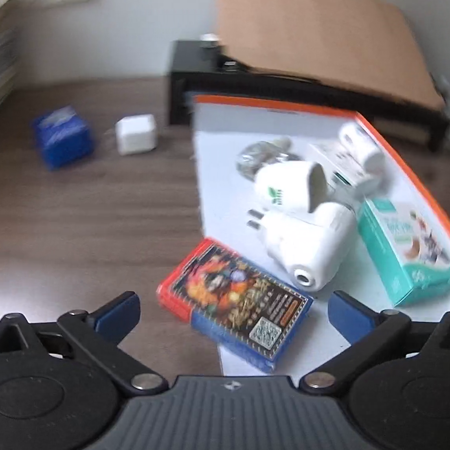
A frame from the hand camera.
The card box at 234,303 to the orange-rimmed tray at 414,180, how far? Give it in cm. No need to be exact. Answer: 24 centimetres
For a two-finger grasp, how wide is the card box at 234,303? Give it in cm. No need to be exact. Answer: 5 centimetres
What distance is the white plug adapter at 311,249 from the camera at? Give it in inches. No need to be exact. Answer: 8 inches
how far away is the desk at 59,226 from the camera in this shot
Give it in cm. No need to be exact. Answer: 23 centimetres
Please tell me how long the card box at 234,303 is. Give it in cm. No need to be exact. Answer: 9 centimetres
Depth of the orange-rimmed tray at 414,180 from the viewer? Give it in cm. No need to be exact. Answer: 27 centimetres
